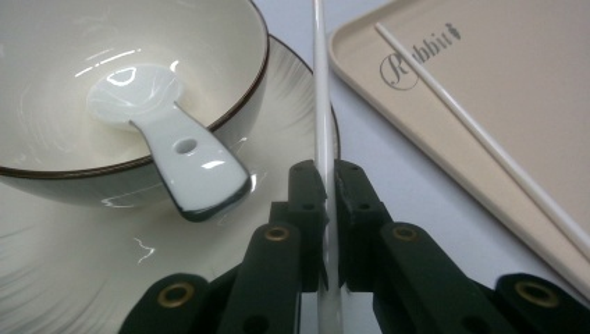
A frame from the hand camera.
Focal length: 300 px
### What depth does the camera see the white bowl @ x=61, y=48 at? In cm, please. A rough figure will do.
13 cm

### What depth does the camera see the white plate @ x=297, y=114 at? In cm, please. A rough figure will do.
17 cm

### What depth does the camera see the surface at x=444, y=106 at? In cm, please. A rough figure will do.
21 cm

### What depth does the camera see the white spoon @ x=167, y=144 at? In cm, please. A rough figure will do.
8 cm

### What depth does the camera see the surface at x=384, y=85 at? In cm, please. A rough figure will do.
21 cm

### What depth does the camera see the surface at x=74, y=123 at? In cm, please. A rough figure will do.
14 cm

